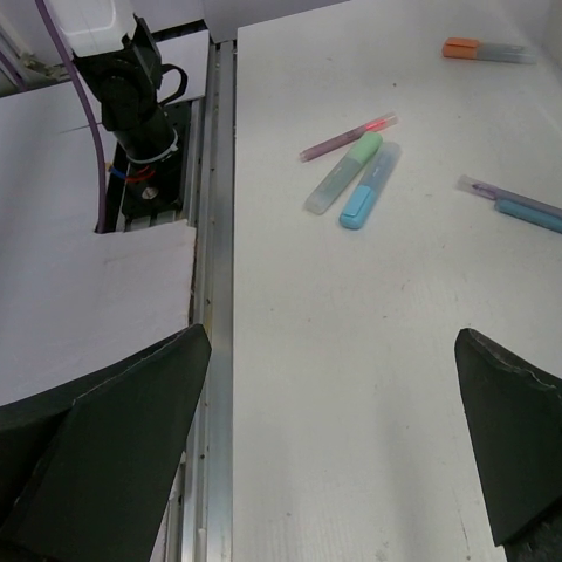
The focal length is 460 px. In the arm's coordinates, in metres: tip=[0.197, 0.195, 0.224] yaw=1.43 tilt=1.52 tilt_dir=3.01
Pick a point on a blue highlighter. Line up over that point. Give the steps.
Blue highlighter: pixel (356, 211)
Spot straight below the gripper: (381, 487)
Offset right in the image ≈ -0.014 m
Offset up in the image ≈ 0.247 m
Image right, in the arm's axes = (cos(yaw), sin(yaw)) = (cos(1.43), sin(1.43)) = (0.140, 0.990)
Image up, in the arm's axes = (-sin(yaw), cos(yaw)) = (-0.990, 0.140)
Move = offset right * image right + offset up * image up = -0.014 * (0.140, 0.990) + 0.247 * (-0.990, 0.140) = (-0.246, 0.021) m
New position = tip + move = (0.197, 0.195) + (-0.246, 0.021) = (-0.049, 0.216) m
Distance to move = sqrt((-0.246)^2 + 0.021^2) = 0.247 m
Lined up to begin with (within 0.02 m)? 0.247 >= 0.02, so no
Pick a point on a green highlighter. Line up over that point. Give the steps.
Green highlighter: pixel (362, 152)
Spot straight below the gripper: (381, 487)
Offset right in the image ≈ -0.007 m
Offset up in the image ≈ 0.331 m
Image right, in the arm's axes = (cos(yaw), sin(yaw)) = (cos(1.43), sin(1.43)) = (0.140, 0.990)
Image up, in the arm's axes = (-sin(yaw), cos(yaw)) = (-0.990, 0.140)
Move = offset right * image right + offset up * image up = -0.007 * (0.140, 0.990) + 0.331 * (-0.990, 0.140) = (-0.329, 0.039) m
New position = tip + move = (0.197, 0.195) + (-0.329, 0.039) = (-0.132, 0.234) m
Distance to move = sqrt((-0.329)^2 + 0.039^2) = 0.331 m
Lined up to begin with (within 0.02 m)? 0.331 >= 0.02, so no
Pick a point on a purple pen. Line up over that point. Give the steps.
Purple pen: pixel (385, 122)
Spot straight below the gripper: (381, 487)
Offset right in the image ≈ 0.020 m
Offset up in the image ≈ 0.391 m
Image right, in the arm's axes = (cos(yaw), sin(yaw)) = (cos(1.43), sin(1.43)) = (0.140, 0.990)
Image up, in the arm's axes = (-sin(yaw), cos(yaw)) = (-0.990, 0.140)
Move = offset right * image right + offset up * image up = 0.020 * (0.140, 0.990) + 0.391 * (-0.990, 0.140) = (-0.384, 0.075) m
New position = tip + move = (0.197, 0.195) + (-0.384, 0.075) = (-0.187, 0.270) m
Distance to move = sqrt((-0.384)^2 + 0.075^2) = 0.391 m
Lined up to begin with (within 0.02 m)? 0.391 >= 0.02, so no
